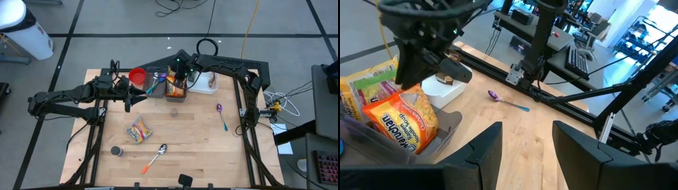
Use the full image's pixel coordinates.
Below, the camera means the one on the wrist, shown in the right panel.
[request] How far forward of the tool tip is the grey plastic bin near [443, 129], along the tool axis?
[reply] Around 0.286 m to go.
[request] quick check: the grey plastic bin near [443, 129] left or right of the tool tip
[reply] From what I can see, left.
